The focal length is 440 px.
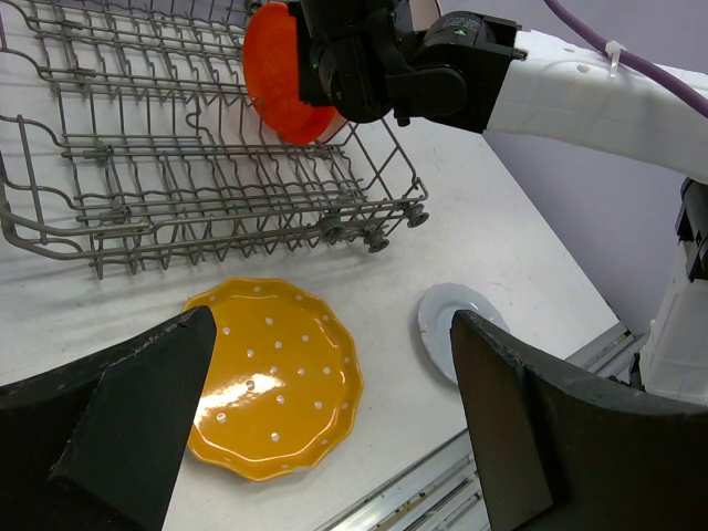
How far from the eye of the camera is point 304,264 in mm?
520

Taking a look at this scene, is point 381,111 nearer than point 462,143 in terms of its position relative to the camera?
Yes

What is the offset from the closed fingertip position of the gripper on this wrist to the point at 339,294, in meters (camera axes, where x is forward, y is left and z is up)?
(0.369, 0.003, -0.013)

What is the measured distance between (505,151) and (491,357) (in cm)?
88.3

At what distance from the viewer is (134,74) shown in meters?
0.551

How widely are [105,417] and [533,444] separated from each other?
0.084 metres

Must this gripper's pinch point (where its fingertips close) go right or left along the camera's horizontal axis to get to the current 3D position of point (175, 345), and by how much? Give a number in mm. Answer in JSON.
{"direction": "left", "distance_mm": 41}

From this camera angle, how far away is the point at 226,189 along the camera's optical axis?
1.704 feet

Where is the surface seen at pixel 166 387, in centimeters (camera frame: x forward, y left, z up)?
(11.3, 4.7, -3.1)

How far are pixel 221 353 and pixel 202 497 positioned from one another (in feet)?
0.401

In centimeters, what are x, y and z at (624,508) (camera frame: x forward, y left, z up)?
(6.1, -3.9, -3.4)

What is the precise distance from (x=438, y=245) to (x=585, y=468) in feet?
1.935

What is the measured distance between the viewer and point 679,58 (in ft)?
2.134

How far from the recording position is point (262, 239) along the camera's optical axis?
0.503 metres

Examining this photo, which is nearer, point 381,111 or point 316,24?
point 316,24

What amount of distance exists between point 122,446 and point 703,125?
1.174ft

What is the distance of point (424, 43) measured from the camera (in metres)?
0.295

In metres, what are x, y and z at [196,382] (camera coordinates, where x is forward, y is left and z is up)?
(0.134, 0.046, -0.035)

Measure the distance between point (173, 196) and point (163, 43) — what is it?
269mm

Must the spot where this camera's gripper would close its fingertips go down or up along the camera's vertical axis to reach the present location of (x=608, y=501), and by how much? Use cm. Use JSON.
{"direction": "down", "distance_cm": 1.8}

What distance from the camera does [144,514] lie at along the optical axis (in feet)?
0.332

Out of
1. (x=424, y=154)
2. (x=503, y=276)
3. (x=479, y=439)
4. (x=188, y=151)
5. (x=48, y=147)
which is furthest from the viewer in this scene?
(x=424, y=154)

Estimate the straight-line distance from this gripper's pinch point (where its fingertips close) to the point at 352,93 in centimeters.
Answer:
23.4

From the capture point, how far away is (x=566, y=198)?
32.33 inches

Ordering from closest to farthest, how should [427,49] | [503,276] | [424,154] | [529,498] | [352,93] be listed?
[529,498] → [427,49] → [352,93] → [503,276] → [424,154]

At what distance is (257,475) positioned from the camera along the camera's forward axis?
1.201ft
